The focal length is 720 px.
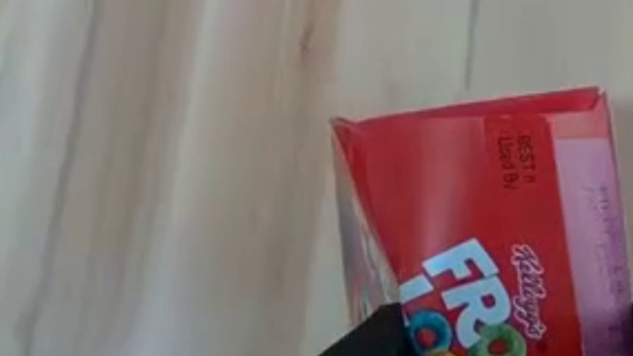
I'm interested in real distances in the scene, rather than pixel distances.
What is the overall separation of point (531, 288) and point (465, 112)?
2.7 centimetres

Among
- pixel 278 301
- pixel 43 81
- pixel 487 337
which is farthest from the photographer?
pixel 43 81

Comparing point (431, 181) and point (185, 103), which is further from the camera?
point (185, 103)

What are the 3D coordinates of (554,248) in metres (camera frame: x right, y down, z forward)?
(0.033, 0.010, 0.096)

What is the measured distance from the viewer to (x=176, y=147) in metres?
0.239

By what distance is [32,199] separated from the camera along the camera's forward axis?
0.235 meters

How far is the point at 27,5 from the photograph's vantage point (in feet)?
0.829

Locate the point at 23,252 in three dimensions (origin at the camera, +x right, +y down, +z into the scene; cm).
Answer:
(-8.5, 2.2, 23.1)

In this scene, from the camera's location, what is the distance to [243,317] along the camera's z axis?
224 millimetres

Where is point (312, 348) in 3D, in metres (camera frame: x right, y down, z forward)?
(-0.001, 0.052, 0.221)

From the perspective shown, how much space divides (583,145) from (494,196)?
0.015 m

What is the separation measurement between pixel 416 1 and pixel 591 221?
169mm

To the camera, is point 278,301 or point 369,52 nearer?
point 278,301

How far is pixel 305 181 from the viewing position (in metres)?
0.235

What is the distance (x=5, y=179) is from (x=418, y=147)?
0.565 feet

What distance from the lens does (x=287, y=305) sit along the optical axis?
225mm

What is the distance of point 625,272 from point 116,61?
191 mm

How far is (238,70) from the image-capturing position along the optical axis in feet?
0.807

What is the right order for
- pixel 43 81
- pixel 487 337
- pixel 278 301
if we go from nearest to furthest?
pixel 487 337 → pixel 278 301 → pixel 43 81

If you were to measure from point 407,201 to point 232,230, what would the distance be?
13.7 centimetres

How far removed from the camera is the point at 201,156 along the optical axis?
238mm

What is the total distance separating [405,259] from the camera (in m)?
0.098

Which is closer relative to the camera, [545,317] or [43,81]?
[545,317]
